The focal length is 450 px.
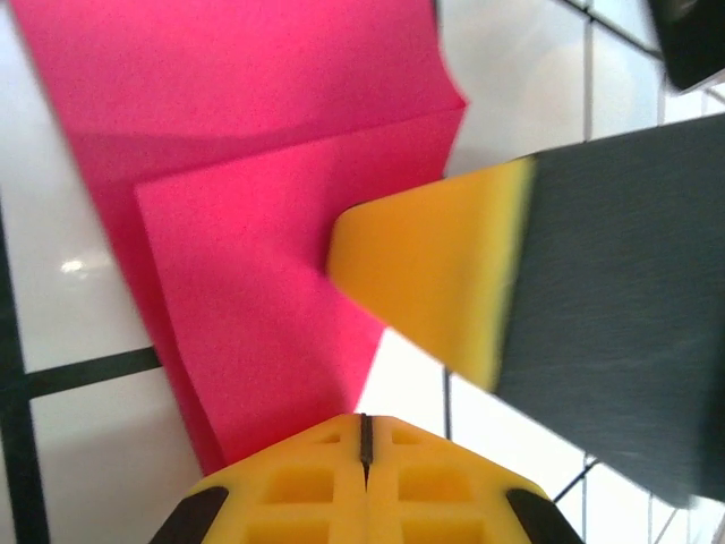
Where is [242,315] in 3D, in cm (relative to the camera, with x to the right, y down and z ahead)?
(-2.3, 0.8, 8.7)

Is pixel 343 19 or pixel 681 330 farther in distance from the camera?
pixel 343 19

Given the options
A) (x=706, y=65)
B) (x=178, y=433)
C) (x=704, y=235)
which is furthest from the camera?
(x=706, y=65)

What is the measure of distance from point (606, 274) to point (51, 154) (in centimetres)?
8.2

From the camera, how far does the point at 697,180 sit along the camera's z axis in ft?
0.197

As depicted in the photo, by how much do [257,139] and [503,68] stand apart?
9.5 cm

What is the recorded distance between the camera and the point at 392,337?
117 millimetres

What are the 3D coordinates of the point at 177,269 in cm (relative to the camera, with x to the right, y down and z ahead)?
(-3.2, -0.1, 7.8)

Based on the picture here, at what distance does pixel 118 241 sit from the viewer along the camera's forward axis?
0.072m

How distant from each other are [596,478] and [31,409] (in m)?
0.237

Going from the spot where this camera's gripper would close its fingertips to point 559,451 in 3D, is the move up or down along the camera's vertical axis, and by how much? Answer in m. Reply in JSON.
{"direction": "down", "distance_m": 0.040}

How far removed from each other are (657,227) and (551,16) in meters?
0.137

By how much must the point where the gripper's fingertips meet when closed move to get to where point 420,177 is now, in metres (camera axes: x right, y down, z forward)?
(0.015, -0.060, 0.024)

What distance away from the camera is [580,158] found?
6.2 cm

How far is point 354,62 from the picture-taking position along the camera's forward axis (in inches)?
4.03

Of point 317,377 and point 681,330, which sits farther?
point 317,377

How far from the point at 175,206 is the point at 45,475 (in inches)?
1.82

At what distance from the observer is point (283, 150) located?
91 mm

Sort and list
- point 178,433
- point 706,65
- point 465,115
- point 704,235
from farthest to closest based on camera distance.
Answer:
point 465,115 → point 706,65 → point 178,433 → point 704,235

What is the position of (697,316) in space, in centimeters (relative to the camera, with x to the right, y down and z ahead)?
(4.6, 0.6, 6.1)

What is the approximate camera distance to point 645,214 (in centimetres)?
6.1

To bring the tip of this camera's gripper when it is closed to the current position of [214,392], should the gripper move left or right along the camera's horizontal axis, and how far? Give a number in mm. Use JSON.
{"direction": "left", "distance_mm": 29}

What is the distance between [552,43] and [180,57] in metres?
0.142

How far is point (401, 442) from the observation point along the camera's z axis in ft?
0.264

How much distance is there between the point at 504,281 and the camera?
6.5 centimetres

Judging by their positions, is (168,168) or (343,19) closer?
(168,168)

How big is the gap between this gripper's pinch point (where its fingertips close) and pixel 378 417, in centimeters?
0.8
